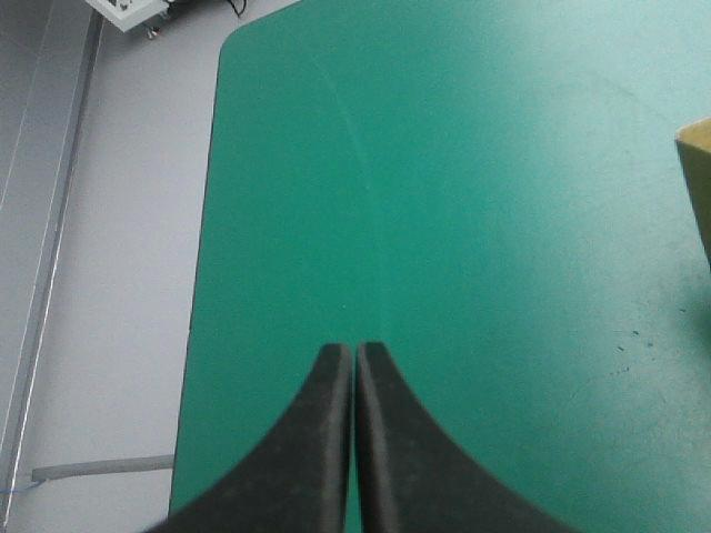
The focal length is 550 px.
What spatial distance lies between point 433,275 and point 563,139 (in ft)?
0.493

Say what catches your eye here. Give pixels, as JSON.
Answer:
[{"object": "box", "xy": [698, 167]}]

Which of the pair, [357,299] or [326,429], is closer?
[326,429]

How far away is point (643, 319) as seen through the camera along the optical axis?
357 millimetres

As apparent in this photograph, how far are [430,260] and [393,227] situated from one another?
0.049 meters

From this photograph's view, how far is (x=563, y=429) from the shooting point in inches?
13.79

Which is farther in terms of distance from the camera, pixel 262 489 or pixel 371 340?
pixel 371 340

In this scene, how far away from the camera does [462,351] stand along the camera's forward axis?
0.401m

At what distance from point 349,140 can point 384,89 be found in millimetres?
65

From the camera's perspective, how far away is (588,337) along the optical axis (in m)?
0.367

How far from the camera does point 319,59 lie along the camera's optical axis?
622 mm

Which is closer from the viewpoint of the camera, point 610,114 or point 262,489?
point 262,489

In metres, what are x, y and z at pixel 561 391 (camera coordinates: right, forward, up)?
(0.137, 0.360, -0.099)

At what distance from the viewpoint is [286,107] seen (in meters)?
0.613

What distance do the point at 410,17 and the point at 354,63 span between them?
0.075 metres

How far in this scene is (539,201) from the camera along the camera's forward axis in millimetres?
425

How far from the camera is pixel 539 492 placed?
1.121ft

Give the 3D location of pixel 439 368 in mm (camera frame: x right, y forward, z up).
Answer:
(65, 403, -95)
